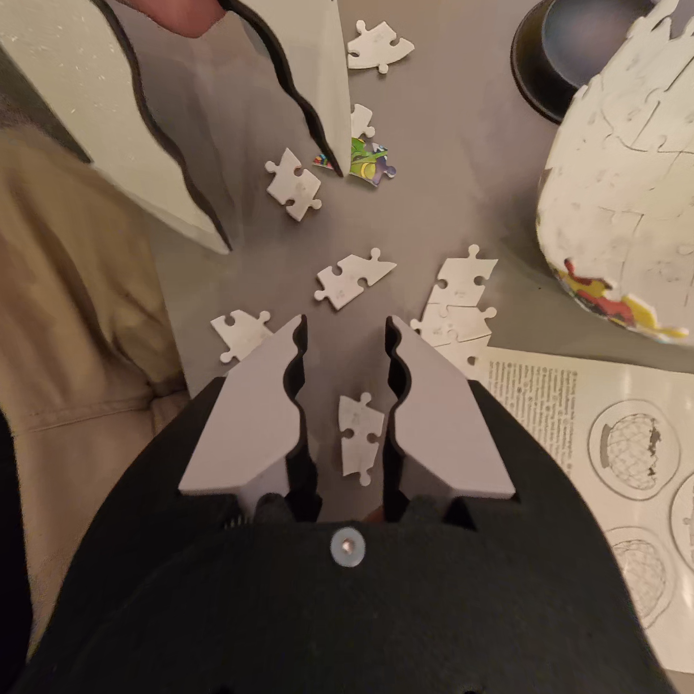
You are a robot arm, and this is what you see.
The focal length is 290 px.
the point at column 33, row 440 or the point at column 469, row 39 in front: the point at column 33, row 440
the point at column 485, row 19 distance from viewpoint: 0.179 metres
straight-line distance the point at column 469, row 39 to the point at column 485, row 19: 0.017 metres
